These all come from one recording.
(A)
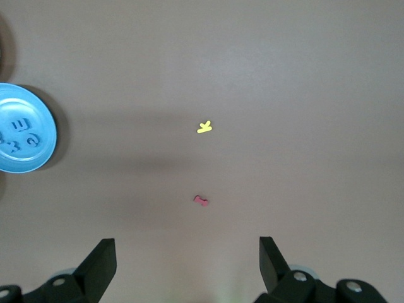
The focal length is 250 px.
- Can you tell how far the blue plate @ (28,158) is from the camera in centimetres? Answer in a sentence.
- Along the camera's viewing axis, the blue plate @ (28,158) is 56.3 centimetres out.
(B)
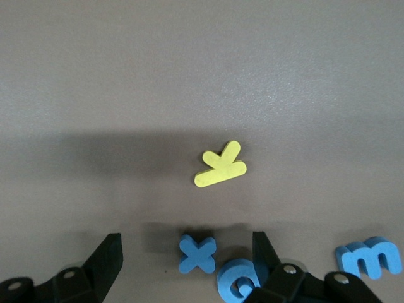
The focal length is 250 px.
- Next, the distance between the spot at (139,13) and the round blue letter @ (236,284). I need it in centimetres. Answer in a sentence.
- The round blue letter @ (236,284) lies at a distance from the spot at (139,13) of about 18.8 centimetres.
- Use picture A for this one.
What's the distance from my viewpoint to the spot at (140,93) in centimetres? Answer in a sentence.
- Measured from the camera, the spot at (140,93) is 53.8 centimetres away.
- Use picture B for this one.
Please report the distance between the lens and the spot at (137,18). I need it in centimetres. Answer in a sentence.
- The depth of the spot at (137,18) is 14.9 centimetres.
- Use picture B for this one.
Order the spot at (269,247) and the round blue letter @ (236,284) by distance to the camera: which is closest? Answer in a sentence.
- Comparing how far the spot at (269,247) and the round blue letter @ (236,284) are from the camera, the nearer is the spot at (269,247).
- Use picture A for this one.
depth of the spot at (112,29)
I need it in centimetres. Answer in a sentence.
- The camera sees the spot at (112,29) at a depth of 50.5 centimetres.
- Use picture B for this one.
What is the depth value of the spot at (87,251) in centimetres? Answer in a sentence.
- The estimated depth of the spot at (87,251) from the camera is 16.6 centimetres.
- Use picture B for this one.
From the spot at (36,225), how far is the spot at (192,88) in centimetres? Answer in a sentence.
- Between the spot at (36,225) and the spot at (192,88), the distance is 14.0 centimetres.
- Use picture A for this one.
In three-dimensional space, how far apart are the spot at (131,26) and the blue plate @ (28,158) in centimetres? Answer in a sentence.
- A string stretched from the spot at (131,26) to the blue plate @ (28,158) would measure 38.2 centimetres.
